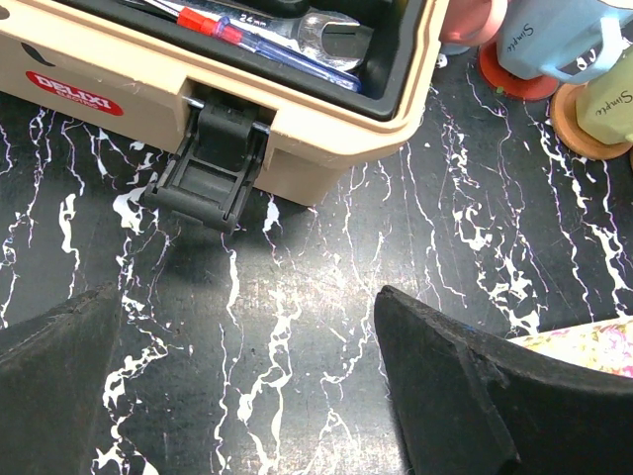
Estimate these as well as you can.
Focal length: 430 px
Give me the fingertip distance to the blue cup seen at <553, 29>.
38.7 cm
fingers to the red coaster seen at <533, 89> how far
43.7 cm
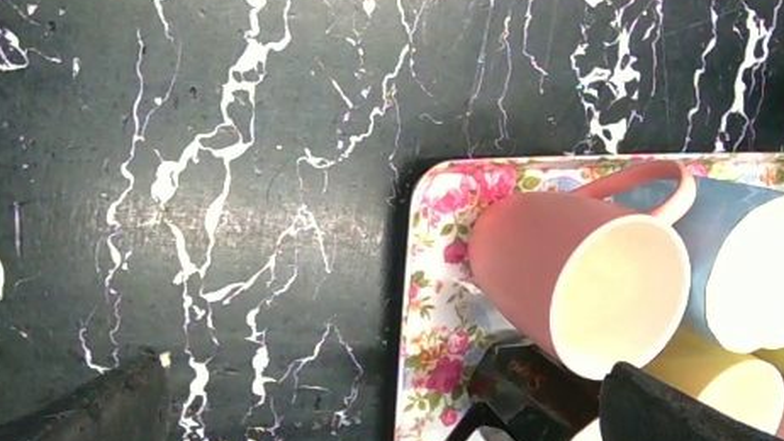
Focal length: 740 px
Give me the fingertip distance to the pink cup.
20.3 cm
